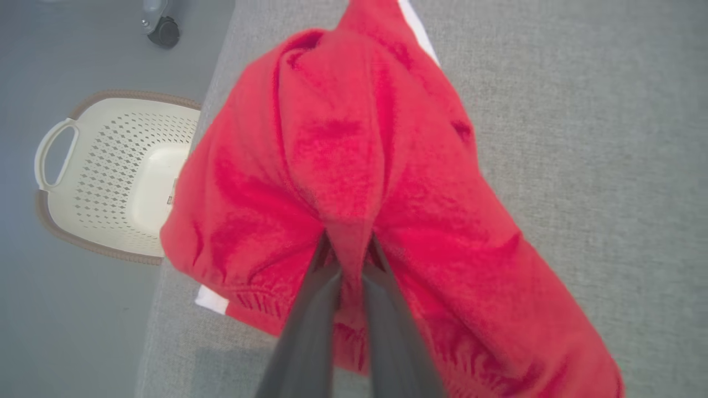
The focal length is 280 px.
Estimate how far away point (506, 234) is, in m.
0.095
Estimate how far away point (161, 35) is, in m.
0.581
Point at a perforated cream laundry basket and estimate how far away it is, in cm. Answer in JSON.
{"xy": [110, 165], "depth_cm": 47.8}
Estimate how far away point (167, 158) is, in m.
0.520
